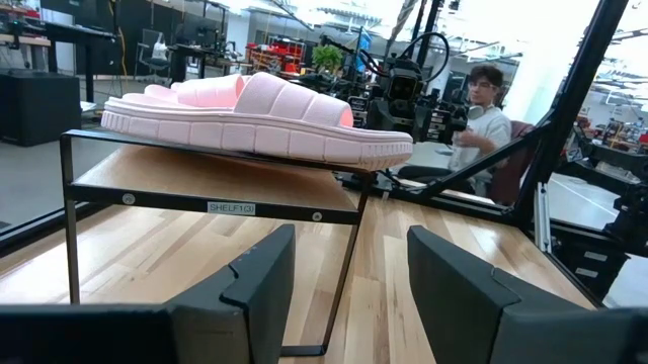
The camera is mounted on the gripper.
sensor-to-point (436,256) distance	0.080m
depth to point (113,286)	0.334m
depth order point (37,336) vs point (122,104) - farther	point (122,104)
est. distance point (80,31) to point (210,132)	4.441m
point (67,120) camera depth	3.091m
